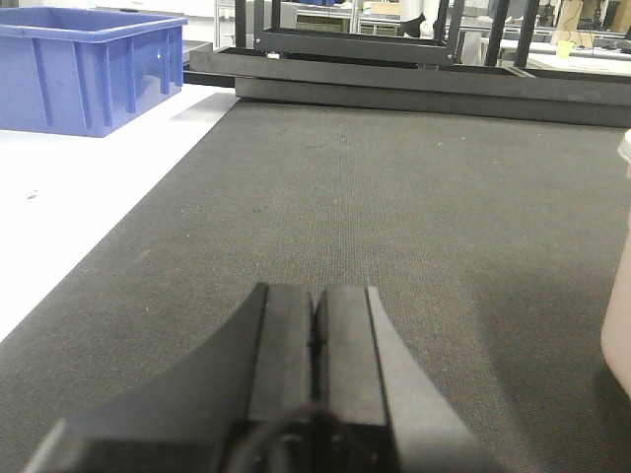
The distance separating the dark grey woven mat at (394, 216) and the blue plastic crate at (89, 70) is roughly 51.5 cm.
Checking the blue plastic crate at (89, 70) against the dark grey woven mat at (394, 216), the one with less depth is the dark grey woven mat.
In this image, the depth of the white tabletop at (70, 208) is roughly 49.8 cm.
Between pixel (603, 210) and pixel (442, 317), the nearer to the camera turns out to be pixel (442, 317).
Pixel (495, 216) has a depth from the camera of 52.8 cm.
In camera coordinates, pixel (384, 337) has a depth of 9.4 cm.
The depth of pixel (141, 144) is 73.9 cm.
